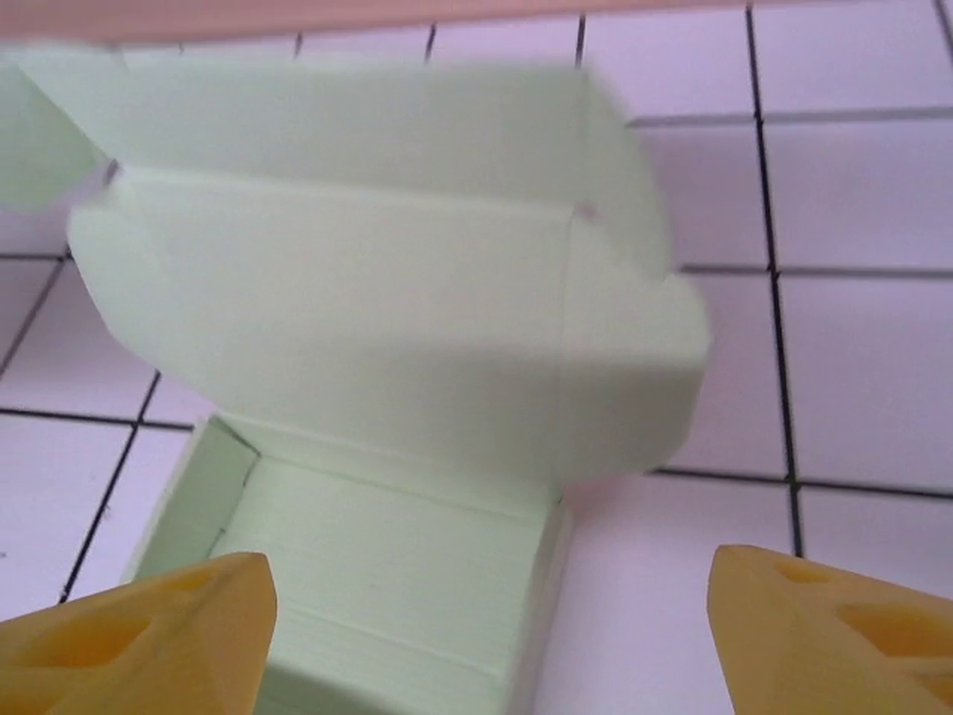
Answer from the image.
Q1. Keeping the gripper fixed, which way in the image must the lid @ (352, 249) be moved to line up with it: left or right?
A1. Right

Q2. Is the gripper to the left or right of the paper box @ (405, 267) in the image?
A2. Right

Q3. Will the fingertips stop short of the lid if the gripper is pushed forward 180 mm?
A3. Nope

